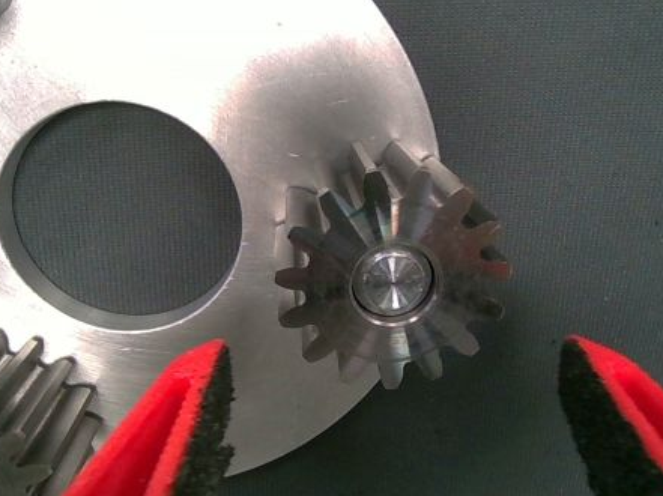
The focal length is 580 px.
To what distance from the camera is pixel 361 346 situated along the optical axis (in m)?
0.100

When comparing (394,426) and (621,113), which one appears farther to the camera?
(394,426)

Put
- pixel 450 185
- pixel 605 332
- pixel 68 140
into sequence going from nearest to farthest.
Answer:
pixel 450 185, pixel 68 140, pixel 605 332

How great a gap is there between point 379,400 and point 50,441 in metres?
0.074

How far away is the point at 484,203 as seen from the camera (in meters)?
0.129

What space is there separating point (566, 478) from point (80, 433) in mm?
125

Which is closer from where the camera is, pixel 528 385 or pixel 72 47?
pixel 72 47

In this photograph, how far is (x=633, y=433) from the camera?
0.231 feet

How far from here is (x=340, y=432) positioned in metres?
0.148

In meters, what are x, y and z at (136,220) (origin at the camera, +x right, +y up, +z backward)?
(-0.042, 0.006, -0.124)

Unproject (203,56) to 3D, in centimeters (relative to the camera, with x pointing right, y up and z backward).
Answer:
(-2.4, 3.6, -10.7)

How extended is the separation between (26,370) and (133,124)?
0.179 ft

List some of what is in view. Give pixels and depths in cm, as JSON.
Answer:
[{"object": "seated gear", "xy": [391, 283], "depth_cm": 9.7}]

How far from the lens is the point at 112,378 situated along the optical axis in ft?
0.425

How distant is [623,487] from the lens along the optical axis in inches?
2.85

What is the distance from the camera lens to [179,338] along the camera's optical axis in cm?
12.8

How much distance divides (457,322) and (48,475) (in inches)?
3.15

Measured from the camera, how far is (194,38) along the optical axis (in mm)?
106
